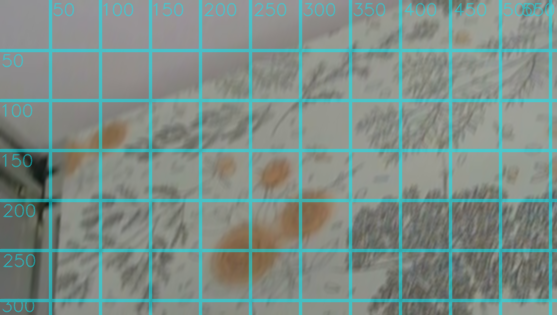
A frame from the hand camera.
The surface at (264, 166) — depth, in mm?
423 millimetres
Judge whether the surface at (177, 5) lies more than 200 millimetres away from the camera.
yes
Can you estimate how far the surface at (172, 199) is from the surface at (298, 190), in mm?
84 millimetres
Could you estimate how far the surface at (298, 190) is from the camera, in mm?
402 millimetres
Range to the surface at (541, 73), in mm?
388 millimetres
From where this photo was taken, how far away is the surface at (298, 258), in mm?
374 millimetres
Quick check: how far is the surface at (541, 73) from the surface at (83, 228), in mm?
297 millimetres
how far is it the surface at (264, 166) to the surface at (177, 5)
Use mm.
126 millimetres
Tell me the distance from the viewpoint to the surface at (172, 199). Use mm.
435 millimetres
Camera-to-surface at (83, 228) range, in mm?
449 millimetres
